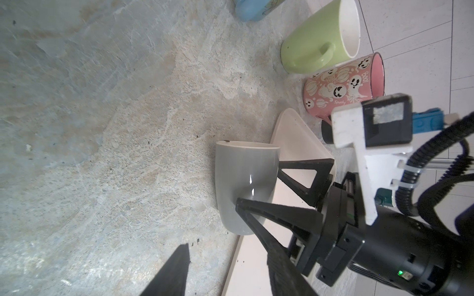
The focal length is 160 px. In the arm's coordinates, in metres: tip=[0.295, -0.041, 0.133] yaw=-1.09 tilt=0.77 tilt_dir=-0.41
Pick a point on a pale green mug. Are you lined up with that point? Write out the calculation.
Pale green mug: at (323, 42)
Going straight down, the gripper lands at: (161, 203)
Gap right in the image ≈ 0.206 m
Gap up in the image ≈ 0.208 m
Image right, in the arm's axes = (cos(yaw), sin(yaw)) = (cos(-1.09), sin(-1.09)) = (0.462, -0.887)
Image up, in the arm's axes = (-sin(yaw), cos(yaw)) = (0.887, 0.462)
Move = gap right * image right + gap up * image up = 0.206 * (0.462, -0.887) + 0.208 * (0.887, 0.462) = (0.280, -0.087) m
Target = tip + move = (0.295, -0.041) + (0.280, -0.087) = (0.575, -0.128) m
Length of the move = sqrt(0.280^2 + (-0.087)^2) = 0.293 m
Lined up (within 0.02 m)? 0.293 >= 0.02, so no
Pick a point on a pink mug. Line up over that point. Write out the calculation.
Pink mug: at (351, 83)
Going straight down, the gripper lands at: (161, 203)
Gap right in the image ≈ 0.291 m
Gap up in the image ≈ 0.169 m
Image right, in the arm's axes = (cos(yaw), sin(yaw)) = (cos(-1.09), sin(-1.09)) = (0.462, -0.887)
Image up, in the arm's axes = (-sin(yaw), cos(yaw)) = (0.887, 0.462)
Move = gap right * image right + gap up * image up = 0.291 * (0.462, -0.887) + 0.169 * (0.887, 0.462) = (0.284, -0.180) m
Target = tip + move = (0.295, -0.041) + (0.284, -0.180) = (0.579, -0.221) m
Length of the move = sqrt(0.284^2 + (-0.180)^2) = 0.336 m
Lined up already (within 0.02 m)? 0.336 >= 0.02, so no
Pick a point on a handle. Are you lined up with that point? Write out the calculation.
Handle: at (315, 60)
Going straight down, the gripper lands at: (161, 203)
Gap right in the image ≈ 0.198 m
Gap up in the image ≈ 0.185 m
Image right, in the arm's axes = (cos(yaw), sin(yaw)) = (cos(-1.09), sin(-1.09)) = (0.462, -0.887)
Image up, in the arm's axes = (-sin(yaw), cos(yaw)) = (0.887, 0.462)
Move = gap right * image right + gap up * image up = 0.198 * (0.462, -0.887) + 0.185 * (0.887, 0.462) = (0.256, -0.090) m
Target = tip + move = (0.295, -0.041) + (0.256, -0.090) = (0.551, -0.131) m
Length of the move = sqrt(0.256^2 + (-0.090)^2) = 0.271 m
Lined up (within 0.02 m)? 0.271 >= 0.02, so no
